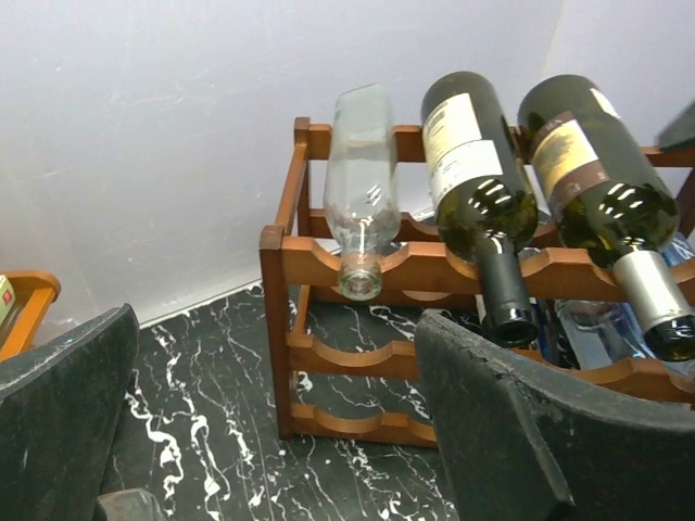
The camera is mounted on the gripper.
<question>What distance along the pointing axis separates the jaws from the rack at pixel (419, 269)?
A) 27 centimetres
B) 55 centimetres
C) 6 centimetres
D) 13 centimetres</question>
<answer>D) 13 centimetres</answer>
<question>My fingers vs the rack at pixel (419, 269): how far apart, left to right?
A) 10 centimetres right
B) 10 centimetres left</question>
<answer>A) 10 centimetres right</answer>
